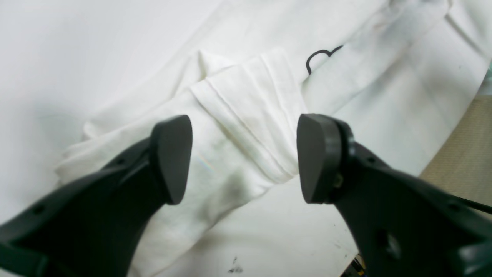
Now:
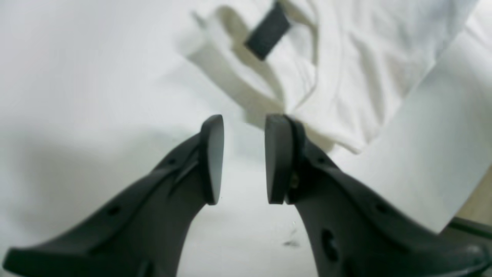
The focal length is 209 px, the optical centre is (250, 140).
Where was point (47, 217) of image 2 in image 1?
out of view
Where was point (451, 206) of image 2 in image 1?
hidden
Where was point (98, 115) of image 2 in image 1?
[21, 198]
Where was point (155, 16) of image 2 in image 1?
[46, 83]
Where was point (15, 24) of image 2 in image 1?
out of view
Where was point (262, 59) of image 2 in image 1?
moved
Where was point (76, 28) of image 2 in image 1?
out of view
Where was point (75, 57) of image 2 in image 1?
out of view
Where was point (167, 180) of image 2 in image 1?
on the gripper
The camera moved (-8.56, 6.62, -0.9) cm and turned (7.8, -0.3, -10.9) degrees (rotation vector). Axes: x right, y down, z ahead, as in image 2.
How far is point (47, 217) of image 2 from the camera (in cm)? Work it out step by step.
Match in image 1: out of view, so can't triangulate
Estimated depth ≈ 20.1 cm
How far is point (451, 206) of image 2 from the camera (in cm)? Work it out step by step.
Match in image 1: hidden, so can't triangulate
Estimated depth ≈ 22.3 cm
